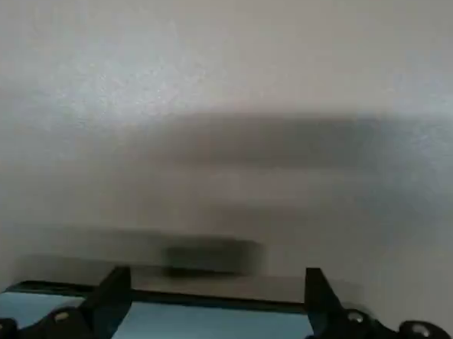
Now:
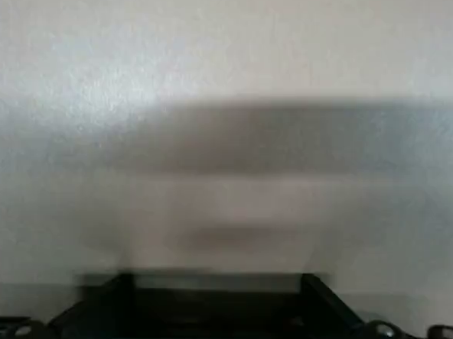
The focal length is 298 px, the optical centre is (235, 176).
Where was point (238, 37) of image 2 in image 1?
[231, 79]
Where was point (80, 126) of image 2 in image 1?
[107, 136]
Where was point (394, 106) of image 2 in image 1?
[345, 137]
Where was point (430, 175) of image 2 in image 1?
[370, 190]
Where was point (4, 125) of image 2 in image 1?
[49, 132]
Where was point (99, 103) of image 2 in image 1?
[123, 120]
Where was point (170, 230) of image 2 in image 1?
[170, 219]
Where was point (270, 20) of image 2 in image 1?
[256, 68]
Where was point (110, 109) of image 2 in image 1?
[131, 125]
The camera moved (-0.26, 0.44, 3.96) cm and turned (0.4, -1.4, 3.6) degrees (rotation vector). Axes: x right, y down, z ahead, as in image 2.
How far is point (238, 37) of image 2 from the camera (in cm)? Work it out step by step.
Same point in image 1: (231, 79)
Lens distortion: small
Corrected for the turn = (231, 79) rotated by (-0.4, 1.4, -3.6) degrees = (232, 82)
Parallax in y = 82 - 37 = 45 px
Pixels from centre = 82 - 176 = -94 px
Depth = (focal length · move down - pixels from centre · move ahead) / parallax = (298 · 0.44 - (-94) · 3.96) / 45 = (131.12 - (-372.24)) / 45 = 503.36 / 45 = 11.2 cm
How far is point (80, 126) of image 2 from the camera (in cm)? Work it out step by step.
Same point in image 1: (107, 136)
Lens distortion: small
Corrected for the turn = (107, 136) rotated by (-0.4, 1.4, -3.6) degrees = (113, 146)
Parallax in x = 113 - 80 = 33 px
Pixels from centre = 113 - 235 = -122 px
Depth = (focal length · move right - pixels from centre · move ahead) / parallax = (298 · (-0.26) - (-122) · 3.96) / 33 = (-77.48 - (-483.12)) / 33 = 405.64 / 33 = 12.3 cm
